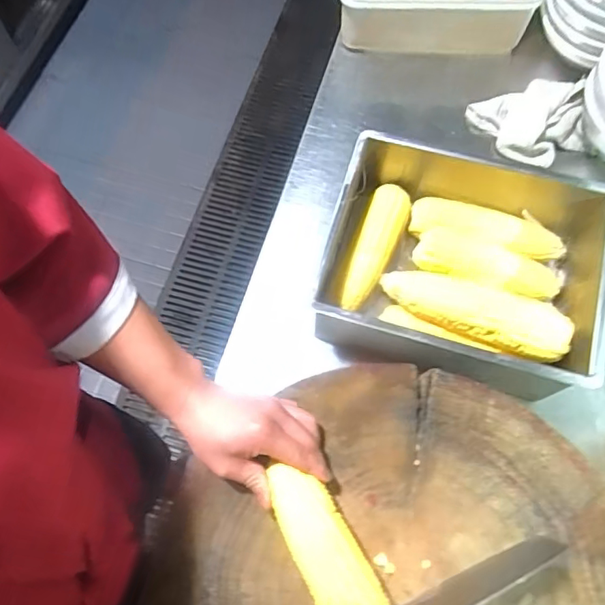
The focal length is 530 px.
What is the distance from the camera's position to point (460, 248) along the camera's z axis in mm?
651

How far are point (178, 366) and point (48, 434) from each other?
0.17 meters

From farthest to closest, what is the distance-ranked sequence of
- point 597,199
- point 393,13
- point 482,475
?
1. point 393,13
2. point 597,199
3. point 482,475

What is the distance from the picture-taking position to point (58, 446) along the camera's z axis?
12.55 inches

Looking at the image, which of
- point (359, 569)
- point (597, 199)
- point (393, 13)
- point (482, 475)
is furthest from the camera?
point (393, 13)

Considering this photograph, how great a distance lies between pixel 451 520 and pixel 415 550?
45 mm

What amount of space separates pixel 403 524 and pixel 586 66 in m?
0.68

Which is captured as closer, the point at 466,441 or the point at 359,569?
the point at 359,569

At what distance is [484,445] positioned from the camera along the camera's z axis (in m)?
0.53

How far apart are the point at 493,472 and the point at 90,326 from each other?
1.318ft

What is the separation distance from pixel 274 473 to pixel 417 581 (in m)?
0.17

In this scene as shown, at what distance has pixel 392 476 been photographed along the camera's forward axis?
0.53 m

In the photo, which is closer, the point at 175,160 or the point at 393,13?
the point at 393,13

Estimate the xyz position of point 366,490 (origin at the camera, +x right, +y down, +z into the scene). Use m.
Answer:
(0.063, 0.185, 0.522)

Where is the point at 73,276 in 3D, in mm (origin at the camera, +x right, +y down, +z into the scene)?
(-186, -20, 422)

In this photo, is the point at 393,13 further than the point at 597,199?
Yes

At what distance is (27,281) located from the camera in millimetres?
417

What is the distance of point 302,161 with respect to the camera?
77.5cm

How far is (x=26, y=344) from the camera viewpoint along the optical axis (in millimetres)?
350

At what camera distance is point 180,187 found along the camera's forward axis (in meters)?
1.71

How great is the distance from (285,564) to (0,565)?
284mm

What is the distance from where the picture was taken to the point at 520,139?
0.76 m

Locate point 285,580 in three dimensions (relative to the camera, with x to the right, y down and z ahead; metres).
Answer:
(-0.016, 0.256, 0.484)
